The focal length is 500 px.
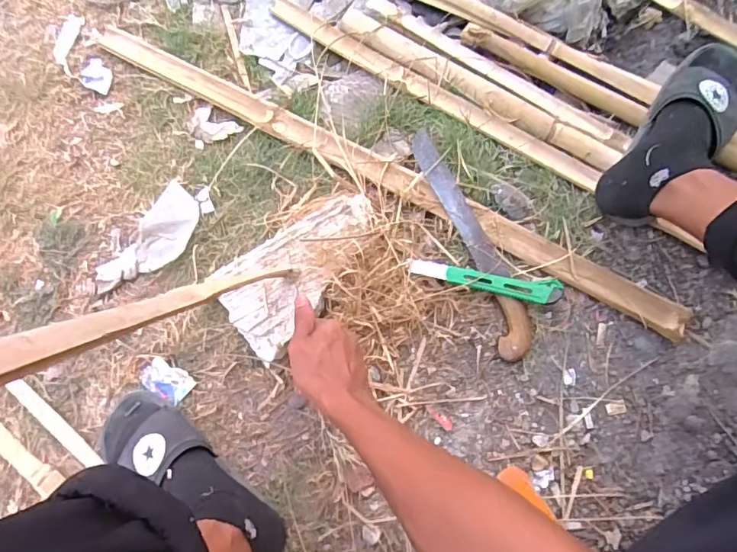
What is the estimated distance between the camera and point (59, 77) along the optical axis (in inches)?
29.01

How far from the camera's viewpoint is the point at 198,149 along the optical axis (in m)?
0.712

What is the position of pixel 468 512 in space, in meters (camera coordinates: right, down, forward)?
(0.060, 0.141, 0.298)

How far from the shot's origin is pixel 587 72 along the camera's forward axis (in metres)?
0.715

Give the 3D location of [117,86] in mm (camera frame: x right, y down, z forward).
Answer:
(-370, -280, 738)

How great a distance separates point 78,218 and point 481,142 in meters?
0.568

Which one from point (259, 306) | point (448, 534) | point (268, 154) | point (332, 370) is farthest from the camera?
point (268, 154)

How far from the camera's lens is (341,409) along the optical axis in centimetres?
41.9

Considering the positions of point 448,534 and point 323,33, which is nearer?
point 448,534

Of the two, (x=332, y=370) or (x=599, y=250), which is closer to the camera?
(x=332, y=370)

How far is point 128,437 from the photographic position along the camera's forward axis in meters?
0.583

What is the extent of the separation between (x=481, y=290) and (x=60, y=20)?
75.1cm

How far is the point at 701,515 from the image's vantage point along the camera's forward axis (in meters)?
0.312

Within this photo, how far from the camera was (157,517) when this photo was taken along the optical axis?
367 mm

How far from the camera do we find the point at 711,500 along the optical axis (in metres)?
0.315

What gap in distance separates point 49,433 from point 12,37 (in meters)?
0.592

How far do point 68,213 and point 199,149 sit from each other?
0.199m

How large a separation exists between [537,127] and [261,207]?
39.7cm

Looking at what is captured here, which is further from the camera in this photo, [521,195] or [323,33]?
[323,33]

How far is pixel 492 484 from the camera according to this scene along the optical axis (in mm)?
299

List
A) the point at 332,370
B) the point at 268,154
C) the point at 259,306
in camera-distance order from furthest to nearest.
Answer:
1. the point at 268,154
2. the point at 259,306
3. the point at 332,370

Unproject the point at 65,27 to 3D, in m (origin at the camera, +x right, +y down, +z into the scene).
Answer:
(-0.462, -0.378, 0.762)

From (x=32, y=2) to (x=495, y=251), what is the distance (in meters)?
0.801
